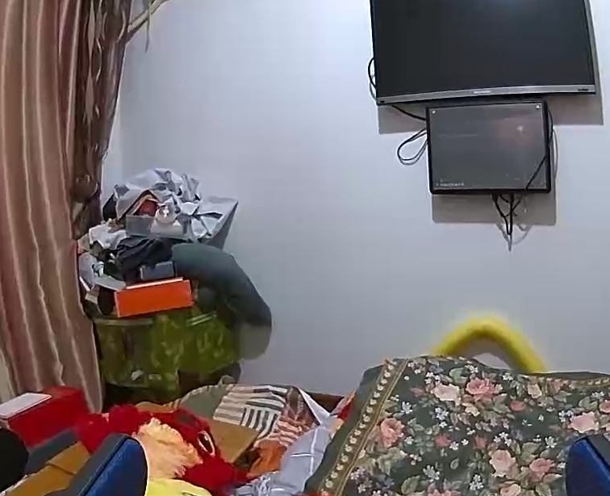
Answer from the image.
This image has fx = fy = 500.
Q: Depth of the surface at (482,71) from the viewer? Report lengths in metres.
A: Somewhere near 1.40 m.
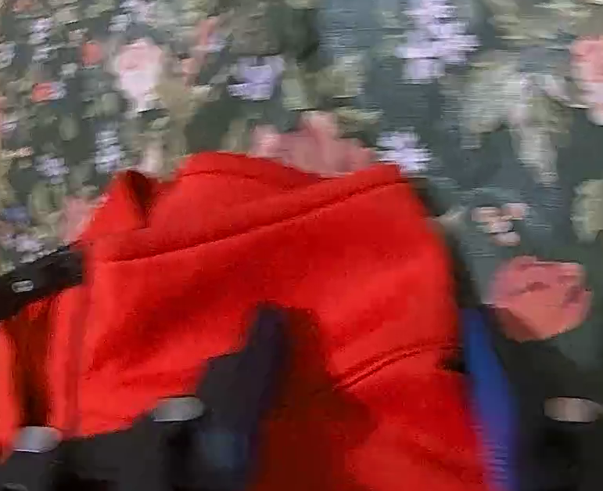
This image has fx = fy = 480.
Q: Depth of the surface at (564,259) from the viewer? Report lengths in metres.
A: Somewhere near 0.12 m.
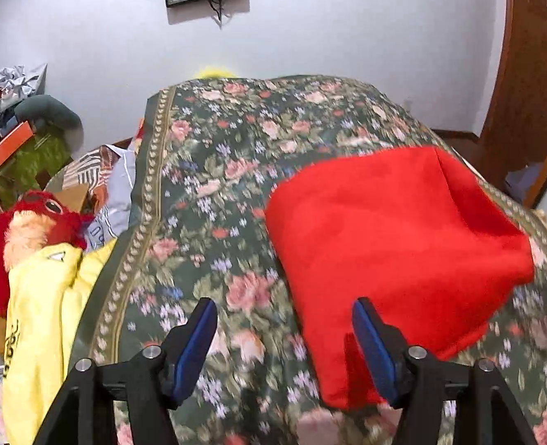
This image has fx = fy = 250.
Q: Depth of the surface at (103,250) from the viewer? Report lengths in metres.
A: Somewhere near 0.34 m.
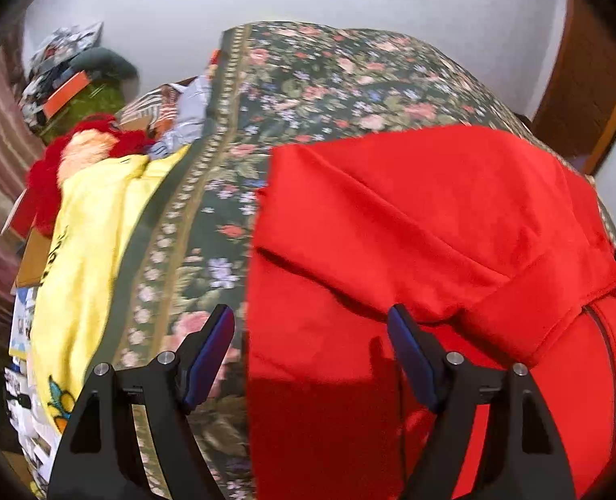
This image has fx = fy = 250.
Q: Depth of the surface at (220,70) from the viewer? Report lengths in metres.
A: Somewhere near 0.37 m.
